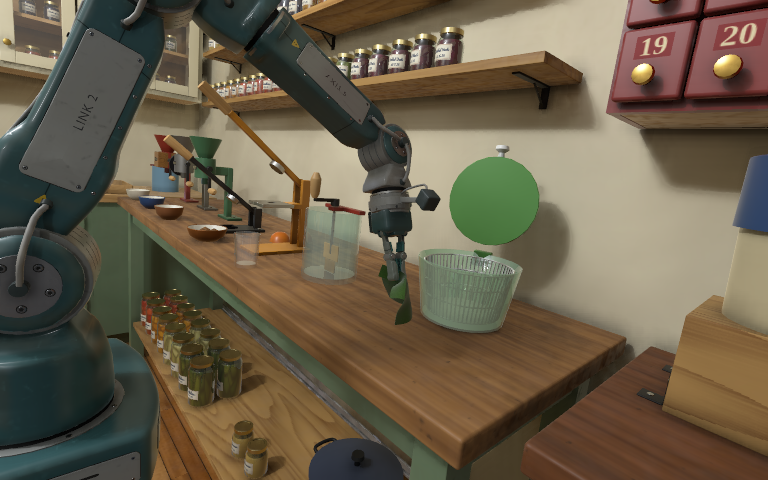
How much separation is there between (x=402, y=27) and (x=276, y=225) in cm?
90.7

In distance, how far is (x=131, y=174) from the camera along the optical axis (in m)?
2.573

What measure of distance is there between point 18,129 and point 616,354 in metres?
0.969

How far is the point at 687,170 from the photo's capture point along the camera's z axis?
2.428 feet

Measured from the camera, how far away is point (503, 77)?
89.4 centimetres

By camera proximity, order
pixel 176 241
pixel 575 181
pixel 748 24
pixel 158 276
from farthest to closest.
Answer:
1. pixel 158 276
2. pixel 176 241
3. pixel 575 181
4. pixel 748 24

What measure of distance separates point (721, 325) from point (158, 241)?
176.0 centimetres

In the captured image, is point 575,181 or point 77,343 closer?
point 77,343

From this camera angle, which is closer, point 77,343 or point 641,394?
point 77,343

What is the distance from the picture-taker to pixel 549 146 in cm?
93.3

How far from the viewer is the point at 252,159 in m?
2.150

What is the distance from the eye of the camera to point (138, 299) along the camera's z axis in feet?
6.857

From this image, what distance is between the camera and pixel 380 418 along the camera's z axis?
612 millimetres

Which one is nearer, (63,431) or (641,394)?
(63,431)

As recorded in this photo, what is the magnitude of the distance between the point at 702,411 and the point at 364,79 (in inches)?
41.40

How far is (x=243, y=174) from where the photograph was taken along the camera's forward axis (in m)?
2.247

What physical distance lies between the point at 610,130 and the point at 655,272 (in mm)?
308

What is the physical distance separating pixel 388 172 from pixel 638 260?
0.574 metres

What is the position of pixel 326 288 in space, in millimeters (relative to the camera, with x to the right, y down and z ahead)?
(-133, 112, 908)

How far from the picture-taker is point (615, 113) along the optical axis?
2.202 feet

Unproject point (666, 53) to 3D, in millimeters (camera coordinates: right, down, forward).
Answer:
(426, -281, 592)

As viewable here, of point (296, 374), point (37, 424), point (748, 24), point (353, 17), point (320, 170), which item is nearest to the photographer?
point (37, 424)

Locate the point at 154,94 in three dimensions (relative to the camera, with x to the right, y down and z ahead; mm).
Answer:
(-1355, -859, 2317)
